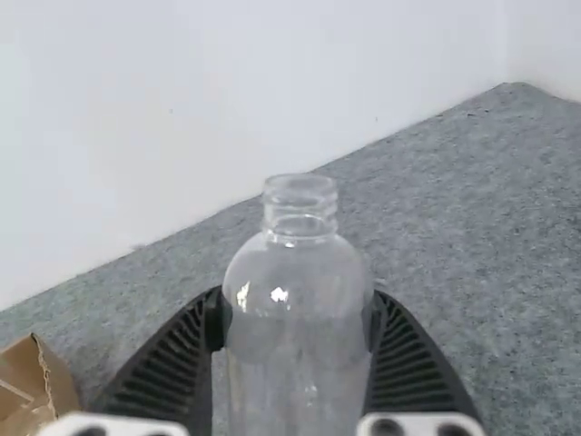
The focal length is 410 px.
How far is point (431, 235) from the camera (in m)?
0.366
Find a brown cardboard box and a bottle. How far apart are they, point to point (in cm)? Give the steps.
Brown cardboard box: pixel (37, 390), depth ≈ 33.3 cm
Bottle: pixel (297, 288), depth ≈ 11.4 cm
Offset across the image ≈ 24.4 cm
Depth offset = 33.3 - 11.4 = 21.9 cm
Total distance = sqrt(offset across the image^2 + depth offset^2) = sqrt(24.4^2 + 21.9^2) = 32.8 cm
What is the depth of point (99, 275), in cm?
46.4
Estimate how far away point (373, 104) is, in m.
0.524
